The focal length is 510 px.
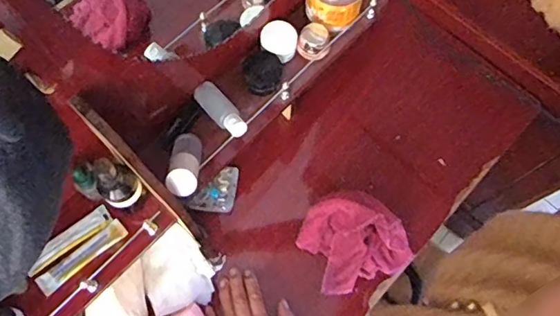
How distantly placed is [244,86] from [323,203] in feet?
0.68

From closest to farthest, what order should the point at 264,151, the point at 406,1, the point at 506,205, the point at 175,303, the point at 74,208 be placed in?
the point at 74,208 → the point at 175,303 → the point at 406,1 → the point at 264,151 → the point at 506,205

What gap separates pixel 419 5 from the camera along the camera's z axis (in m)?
0.97

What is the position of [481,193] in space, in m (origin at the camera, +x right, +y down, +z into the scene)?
(0.538, 0.095, 1.359)

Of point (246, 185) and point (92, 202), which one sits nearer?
point (92, 202)

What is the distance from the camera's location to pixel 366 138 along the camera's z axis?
1149 mm

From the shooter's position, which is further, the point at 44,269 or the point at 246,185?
the point at 246,185

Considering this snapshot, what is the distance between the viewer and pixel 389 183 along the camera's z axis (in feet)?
3.90

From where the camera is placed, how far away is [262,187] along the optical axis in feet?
3.83

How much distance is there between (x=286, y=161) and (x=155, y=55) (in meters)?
0.52

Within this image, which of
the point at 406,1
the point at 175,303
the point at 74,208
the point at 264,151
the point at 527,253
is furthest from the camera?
the point at 264,151

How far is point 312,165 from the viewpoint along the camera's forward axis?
3.923ft

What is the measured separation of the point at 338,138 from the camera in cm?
116.6

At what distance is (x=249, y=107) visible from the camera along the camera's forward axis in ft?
2.47

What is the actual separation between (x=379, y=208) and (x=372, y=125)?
1.351 ft

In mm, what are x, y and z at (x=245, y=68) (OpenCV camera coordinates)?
(-49, -129, 733)

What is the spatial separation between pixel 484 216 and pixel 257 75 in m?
0.93

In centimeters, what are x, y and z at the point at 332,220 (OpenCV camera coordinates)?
(7.8, 9.2, 75.7)

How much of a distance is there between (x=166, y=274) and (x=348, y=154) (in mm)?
583

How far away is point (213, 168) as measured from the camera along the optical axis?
2.606 feet

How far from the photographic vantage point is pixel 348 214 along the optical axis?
750 millimetres

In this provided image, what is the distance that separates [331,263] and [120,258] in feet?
1.00

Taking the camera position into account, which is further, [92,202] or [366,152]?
[366,152]
